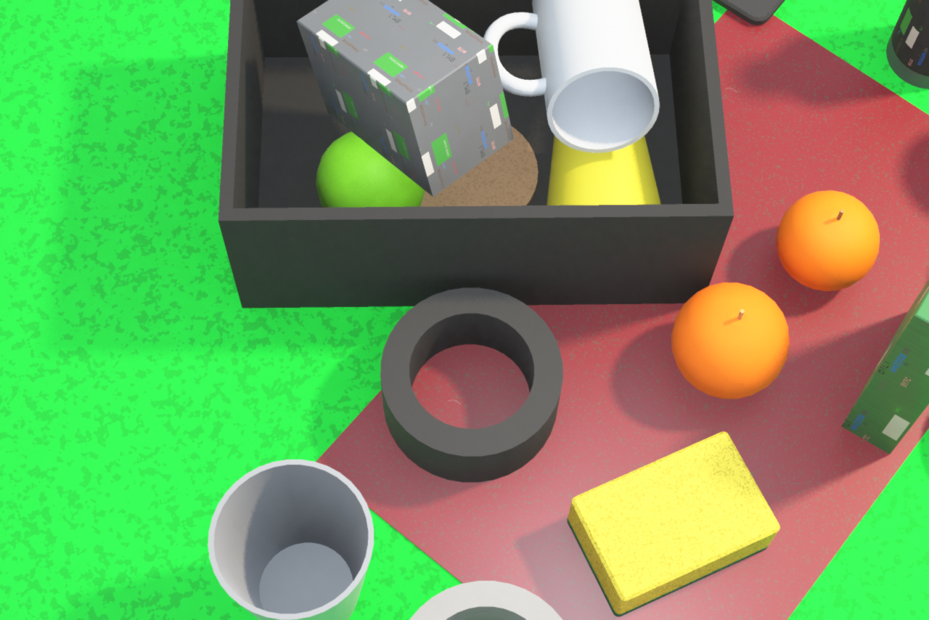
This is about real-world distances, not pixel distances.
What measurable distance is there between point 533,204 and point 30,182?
1.114ft

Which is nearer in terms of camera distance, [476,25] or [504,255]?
[504,255]

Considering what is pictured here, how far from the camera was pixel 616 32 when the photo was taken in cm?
94.1

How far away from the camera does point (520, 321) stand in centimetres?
95.9

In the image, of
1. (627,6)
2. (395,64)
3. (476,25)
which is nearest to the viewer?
(395,64)

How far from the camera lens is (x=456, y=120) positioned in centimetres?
91.9

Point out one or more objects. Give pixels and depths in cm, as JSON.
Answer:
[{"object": "box", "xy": [409, 85], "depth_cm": 89.3}, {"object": "cup", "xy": [292, 541], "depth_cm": 94.0}]

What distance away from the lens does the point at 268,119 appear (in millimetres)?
1070

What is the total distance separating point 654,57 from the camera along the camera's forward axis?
1096mm

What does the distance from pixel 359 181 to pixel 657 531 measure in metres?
0.283

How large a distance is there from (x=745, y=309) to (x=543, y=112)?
0.727 feet

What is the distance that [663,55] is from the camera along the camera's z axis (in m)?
1.097

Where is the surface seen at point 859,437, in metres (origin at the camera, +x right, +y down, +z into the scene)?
(0.248, 0.080, 0.981)

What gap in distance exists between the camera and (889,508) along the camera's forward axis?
37.93 inches

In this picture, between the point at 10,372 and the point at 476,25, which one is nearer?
the point at 10,372

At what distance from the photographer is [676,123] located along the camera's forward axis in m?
1.067

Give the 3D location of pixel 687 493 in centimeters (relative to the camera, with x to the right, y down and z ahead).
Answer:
(13.2, 10.8, 92.2)

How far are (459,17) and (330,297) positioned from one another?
213 millimetres
